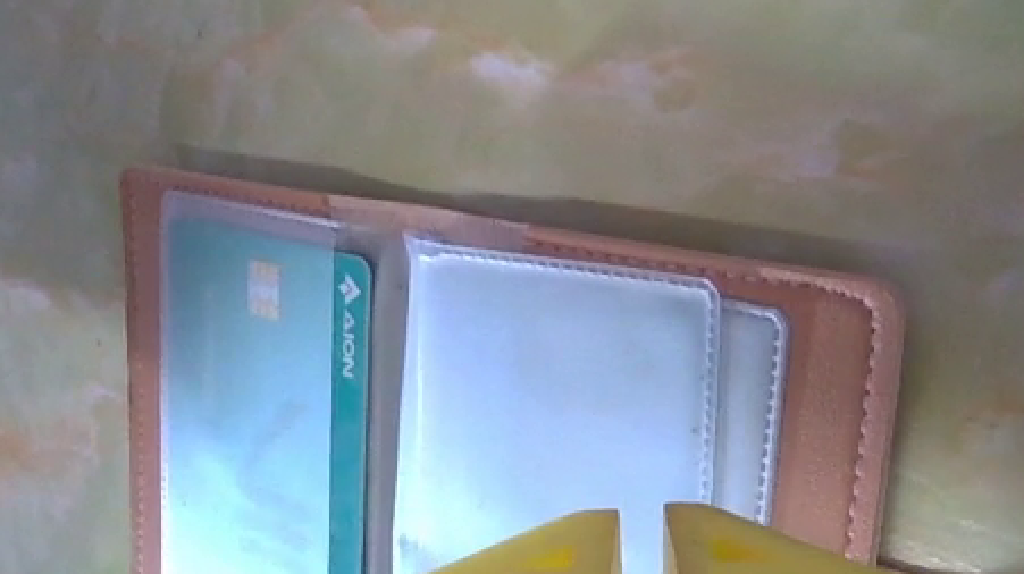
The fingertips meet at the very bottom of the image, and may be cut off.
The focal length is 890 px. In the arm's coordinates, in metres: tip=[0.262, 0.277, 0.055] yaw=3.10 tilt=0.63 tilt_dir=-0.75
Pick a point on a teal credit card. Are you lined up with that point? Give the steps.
Teal credit card: at (266, 311)
Where the gripper would land if lowered vertically: (778, 435)
Error right in the picture ≈ -0.107 m
Error up in the picture ≈ 0.013 m
Picture right, in the arm's axes = (cos(yaw), sin(yaw)) = (cos(3.10), sin(3.10)) = (-0.999, 0.042)
Picture up, in the arm's axes = (-sin(yaw), cos(yaw)) = (-0.042, -0.999)
Move = error right × picture right + error up × picture up = -0.107 × (-0.999, 0.042) + 0.013 × (-0.042, -0.999) = (0.106, -0.017) m
New position = tip + move = (0.262, 0.277) + (0.106, -0.017) = (0.368, 0.260) m
Distance to move = √(0.106² + (-0.017)²) = 0.107 m
Lined up (within 0.02 m)? 0.107 ≥ 0.02, so no
